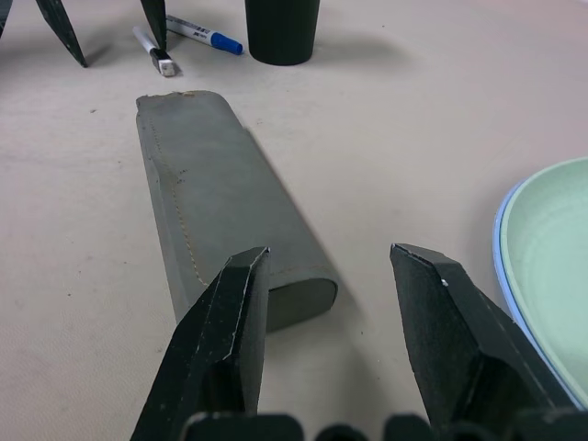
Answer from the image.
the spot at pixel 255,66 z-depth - 30.0 centimetres.
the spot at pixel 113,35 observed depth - 32.4 centimetres.
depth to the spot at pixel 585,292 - 16.3 centimetres.
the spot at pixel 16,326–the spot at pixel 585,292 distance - 24.0 centimetres.
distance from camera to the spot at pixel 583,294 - 16.3 centimetres.
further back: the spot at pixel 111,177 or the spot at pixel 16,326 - The spot at pixel 111,177.
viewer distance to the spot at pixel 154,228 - 17.5 centimetres.
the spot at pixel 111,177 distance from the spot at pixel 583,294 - 24.0 centimetres.
